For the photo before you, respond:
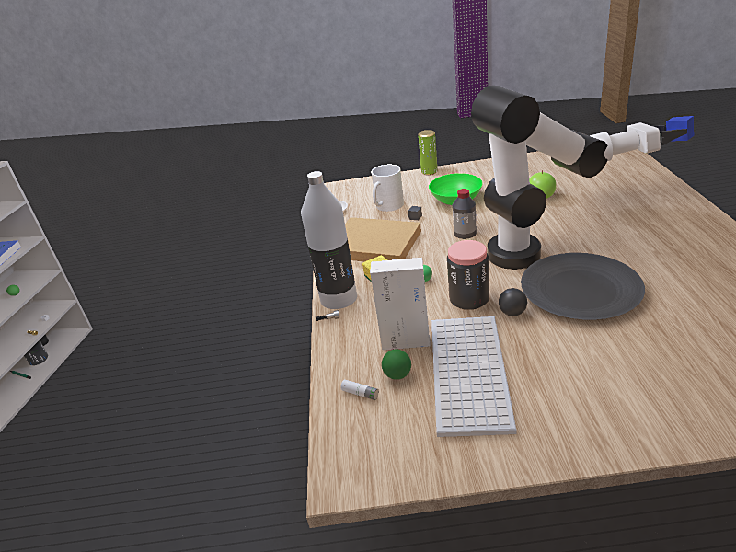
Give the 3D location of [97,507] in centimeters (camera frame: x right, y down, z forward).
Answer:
(-80.8, 69.2, 170.7)

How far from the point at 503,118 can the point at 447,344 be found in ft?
1.50

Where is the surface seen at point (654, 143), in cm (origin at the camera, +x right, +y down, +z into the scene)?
(69.4, -32.2, 138.2)

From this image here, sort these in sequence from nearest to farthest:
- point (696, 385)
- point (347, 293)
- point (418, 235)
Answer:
1. point (696, 385)
2. point (347, 293)
3. point (418, 235)

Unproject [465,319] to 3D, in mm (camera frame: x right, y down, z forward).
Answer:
(202, 90, 1176)

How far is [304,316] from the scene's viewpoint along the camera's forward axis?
7.769 ft

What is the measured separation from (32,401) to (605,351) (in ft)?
6.71

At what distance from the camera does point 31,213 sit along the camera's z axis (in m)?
2.17

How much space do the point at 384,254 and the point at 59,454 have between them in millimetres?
1346

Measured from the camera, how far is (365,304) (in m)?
1.30

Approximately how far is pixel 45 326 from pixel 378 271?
5.864 ft

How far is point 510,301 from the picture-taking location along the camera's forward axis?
1.16 m

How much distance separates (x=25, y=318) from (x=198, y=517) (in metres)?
1.26

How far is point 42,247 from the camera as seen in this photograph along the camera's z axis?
7.418 ft

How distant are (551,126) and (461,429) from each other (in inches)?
27.70

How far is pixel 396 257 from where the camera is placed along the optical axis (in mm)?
1400

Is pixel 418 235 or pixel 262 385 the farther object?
pixel 262 385

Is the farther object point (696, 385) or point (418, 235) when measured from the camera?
point (418, 235)

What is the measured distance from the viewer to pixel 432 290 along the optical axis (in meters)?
1.31

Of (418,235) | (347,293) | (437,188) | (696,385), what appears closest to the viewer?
(696,385)

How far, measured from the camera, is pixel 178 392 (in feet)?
6.83

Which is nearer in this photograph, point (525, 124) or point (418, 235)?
point (525, 124)

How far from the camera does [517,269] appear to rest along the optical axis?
133.0 cm
